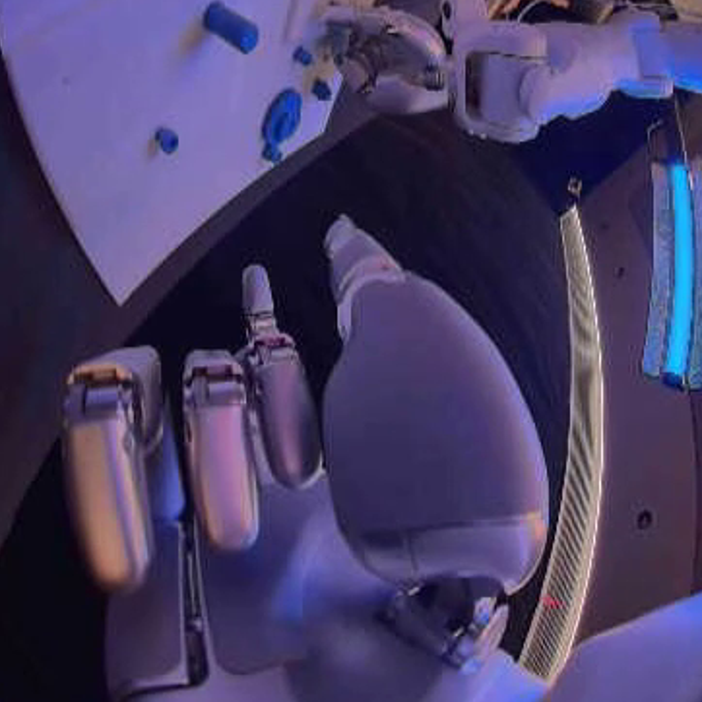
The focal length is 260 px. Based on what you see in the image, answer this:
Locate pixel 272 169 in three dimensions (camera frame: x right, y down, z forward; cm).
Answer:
(-11.5, -21.6, 33.7)

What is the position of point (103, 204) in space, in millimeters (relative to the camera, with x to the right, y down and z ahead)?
(-168, -77, 115)

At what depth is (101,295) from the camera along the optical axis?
0.175 meters

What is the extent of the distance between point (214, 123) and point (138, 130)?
8.2 centimetres

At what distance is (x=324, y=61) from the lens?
24.6cm

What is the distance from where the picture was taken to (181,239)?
240 millimetres

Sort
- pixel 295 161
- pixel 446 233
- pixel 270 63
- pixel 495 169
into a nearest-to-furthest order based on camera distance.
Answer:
pixel 270 63, pixel 295 161, pixel 446 233, pixel 495 169

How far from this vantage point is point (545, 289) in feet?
4.736

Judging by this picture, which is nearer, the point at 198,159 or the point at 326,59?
the point at 198,159

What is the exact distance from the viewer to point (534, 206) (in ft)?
5.823

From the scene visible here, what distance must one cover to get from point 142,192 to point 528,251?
1.948 m

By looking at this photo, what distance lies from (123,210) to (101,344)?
0.504 feet

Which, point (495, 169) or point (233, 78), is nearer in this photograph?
point (233, 78)

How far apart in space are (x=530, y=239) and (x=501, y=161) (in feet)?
2.100

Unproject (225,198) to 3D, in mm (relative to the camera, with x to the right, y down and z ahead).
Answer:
(-153, -150, 274)

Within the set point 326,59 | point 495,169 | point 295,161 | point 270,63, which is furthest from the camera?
point 495,169

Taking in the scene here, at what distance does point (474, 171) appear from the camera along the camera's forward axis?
1.449 meters

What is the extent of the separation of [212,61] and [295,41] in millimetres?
112

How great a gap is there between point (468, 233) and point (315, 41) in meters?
1.212

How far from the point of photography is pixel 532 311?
1.296m

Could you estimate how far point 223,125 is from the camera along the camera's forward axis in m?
0.185

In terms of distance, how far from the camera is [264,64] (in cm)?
17.4
